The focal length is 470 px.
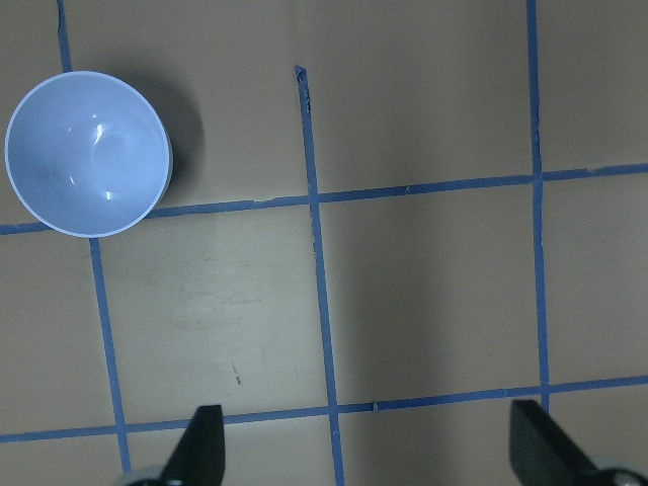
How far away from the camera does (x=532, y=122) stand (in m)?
0.499

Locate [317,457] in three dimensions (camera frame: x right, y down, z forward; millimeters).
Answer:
(-11, 244, 539)

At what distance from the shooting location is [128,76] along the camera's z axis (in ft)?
1.606

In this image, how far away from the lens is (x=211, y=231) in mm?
509

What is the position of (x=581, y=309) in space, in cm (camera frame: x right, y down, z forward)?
(28.2, 7.1, 51.9)

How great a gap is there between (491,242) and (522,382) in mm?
165

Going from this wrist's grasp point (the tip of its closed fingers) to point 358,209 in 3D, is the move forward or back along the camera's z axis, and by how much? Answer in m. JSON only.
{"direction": "forward", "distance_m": 0.347}

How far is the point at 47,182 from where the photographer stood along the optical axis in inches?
18.24

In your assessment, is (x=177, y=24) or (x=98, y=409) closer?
(x=177, y=24)

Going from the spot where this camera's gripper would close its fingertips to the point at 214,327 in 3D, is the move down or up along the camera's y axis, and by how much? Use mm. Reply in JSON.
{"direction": "down", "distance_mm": 34}

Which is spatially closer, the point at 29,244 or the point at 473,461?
the point at 29,244

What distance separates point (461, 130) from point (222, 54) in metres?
0.263

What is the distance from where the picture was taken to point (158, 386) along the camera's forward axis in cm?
52.8

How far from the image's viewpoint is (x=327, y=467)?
0.541 m

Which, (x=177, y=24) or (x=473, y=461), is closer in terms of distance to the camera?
(x=177, y=24)

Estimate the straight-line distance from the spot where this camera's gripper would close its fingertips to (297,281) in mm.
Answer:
359

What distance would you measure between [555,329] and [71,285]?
0.536 m

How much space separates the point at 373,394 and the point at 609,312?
10.91 inches

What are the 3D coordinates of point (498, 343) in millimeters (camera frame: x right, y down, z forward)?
(193, 111, 526)

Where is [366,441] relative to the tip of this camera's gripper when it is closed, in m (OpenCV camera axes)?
(0.033, 0.168, 0.377)

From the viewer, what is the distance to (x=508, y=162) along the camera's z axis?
0.503 metres

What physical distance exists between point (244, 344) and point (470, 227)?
280mm

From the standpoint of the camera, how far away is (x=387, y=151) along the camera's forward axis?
50.1 cm

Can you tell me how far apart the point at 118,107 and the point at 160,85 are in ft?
0.168

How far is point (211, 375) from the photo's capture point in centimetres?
52.7
